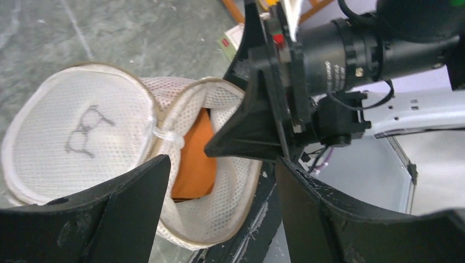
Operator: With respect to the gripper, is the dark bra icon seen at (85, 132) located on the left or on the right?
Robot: From what I can see, left.
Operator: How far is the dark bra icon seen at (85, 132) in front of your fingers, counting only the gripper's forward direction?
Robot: 64 millimeters from the fingertips.
